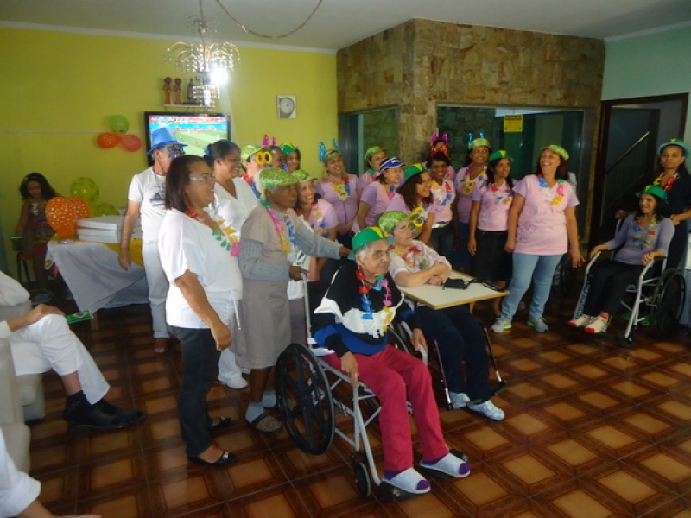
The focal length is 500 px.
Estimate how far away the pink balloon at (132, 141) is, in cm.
569.1
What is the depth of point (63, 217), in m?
4.297
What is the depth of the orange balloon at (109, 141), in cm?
558.6
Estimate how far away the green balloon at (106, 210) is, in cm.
539.1
